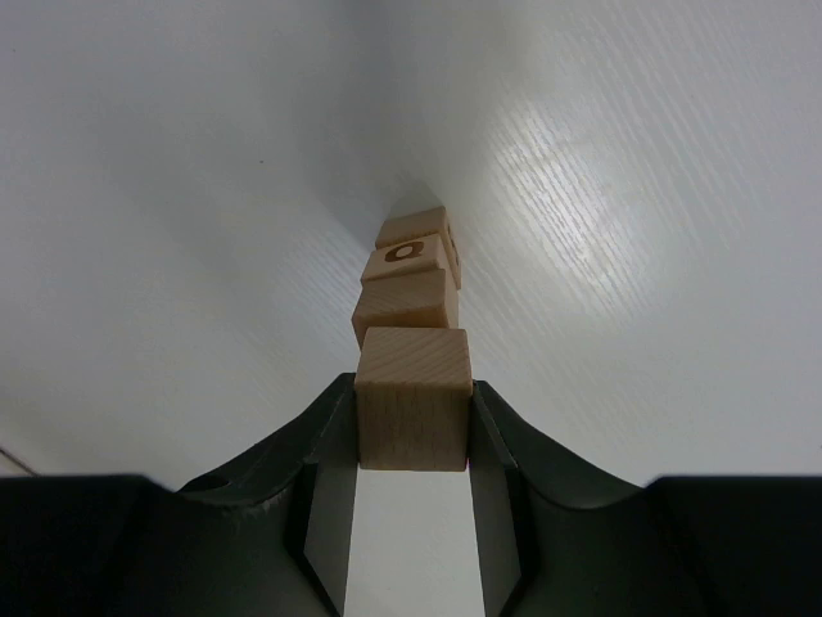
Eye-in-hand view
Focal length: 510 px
Q1. Determine whether the plain wood block at (412, 384) is within 1 cm of the end-effector fingertips. (yes/no)
A1. no

